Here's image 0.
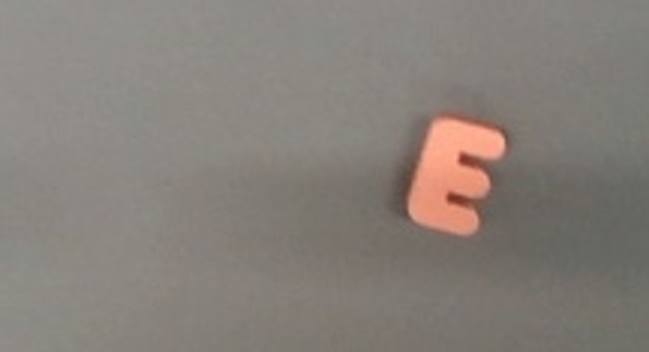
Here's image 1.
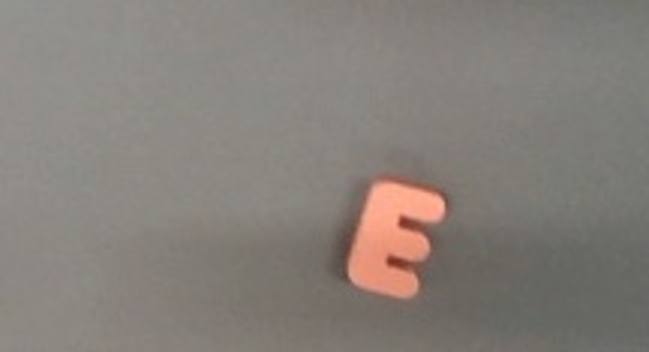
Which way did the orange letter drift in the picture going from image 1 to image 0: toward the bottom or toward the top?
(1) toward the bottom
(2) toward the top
2
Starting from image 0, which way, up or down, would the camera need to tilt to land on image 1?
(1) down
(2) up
2
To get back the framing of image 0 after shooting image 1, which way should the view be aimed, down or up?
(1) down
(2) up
1
